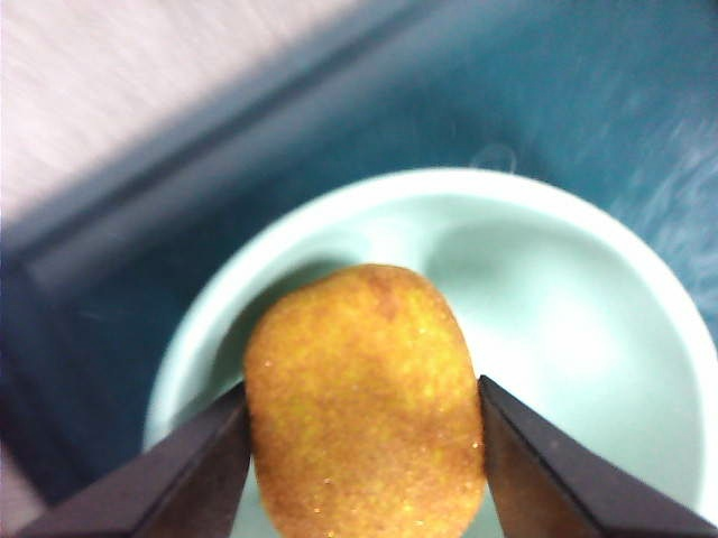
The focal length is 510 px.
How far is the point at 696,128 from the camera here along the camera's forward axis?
15.9 centimetres

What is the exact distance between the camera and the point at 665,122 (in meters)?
0.159

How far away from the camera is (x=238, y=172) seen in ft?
0.520

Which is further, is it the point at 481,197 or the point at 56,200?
the point at 56,200

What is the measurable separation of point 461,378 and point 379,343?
0.019 m

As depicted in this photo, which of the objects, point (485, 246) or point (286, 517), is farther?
point (485, 246)

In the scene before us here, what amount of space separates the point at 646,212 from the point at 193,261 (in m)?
0.143

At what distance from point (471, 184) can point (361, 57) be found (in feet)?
0.234

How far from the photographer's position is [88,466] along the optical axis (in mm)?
163

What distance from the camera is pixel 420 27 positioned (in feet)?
0.510

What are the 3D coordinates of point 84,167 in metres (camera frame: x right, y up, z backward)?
(-0.088, 0.032, -0.160)

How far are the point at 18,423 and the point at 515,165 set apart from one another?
177 mm

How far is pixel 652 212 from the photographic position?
0.161 meters

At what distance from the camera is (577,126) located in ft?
0.521

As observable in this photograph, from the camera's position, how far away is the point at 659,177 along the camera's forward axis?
160mm

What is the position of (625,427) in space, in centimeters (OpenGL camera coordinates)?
(6.4, -3.9, -12.6)

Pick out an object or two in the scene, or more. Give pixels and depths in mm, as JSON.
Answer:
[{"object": "brownish-orange oval fruit", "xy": [365, 402], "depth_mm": 99}]
